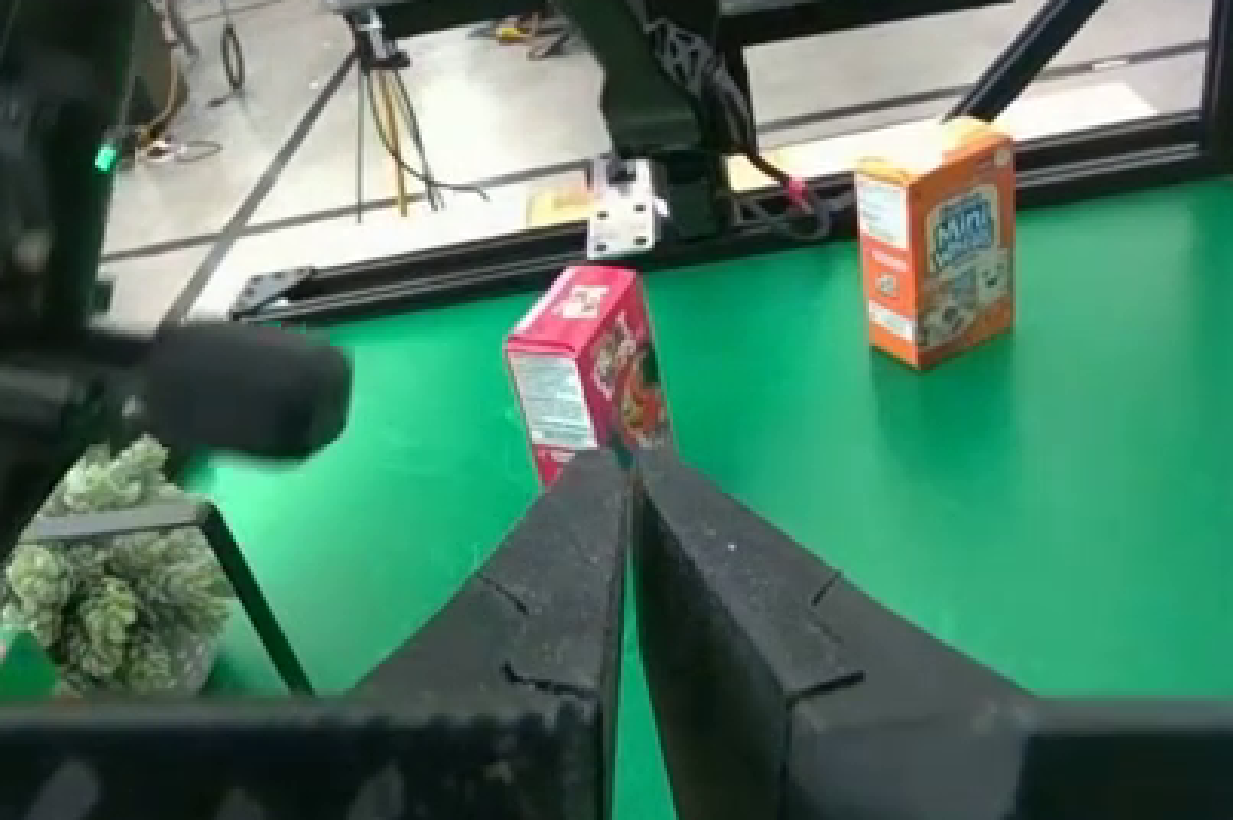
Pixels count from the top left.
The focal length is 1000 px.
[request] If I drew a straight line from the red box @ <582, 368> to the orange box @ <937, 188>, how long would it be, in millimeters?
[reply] 218mm
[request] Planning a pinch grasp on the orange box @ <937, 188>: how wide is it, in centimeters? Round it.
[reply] 8cm
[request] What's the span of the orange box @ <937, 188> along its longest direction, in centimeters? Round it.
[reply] 13cm
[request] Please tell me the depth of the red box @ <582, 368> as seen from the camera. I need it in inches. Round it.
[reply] 18in
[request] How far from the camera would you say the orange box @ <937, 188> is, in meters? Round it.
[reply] 0.52m
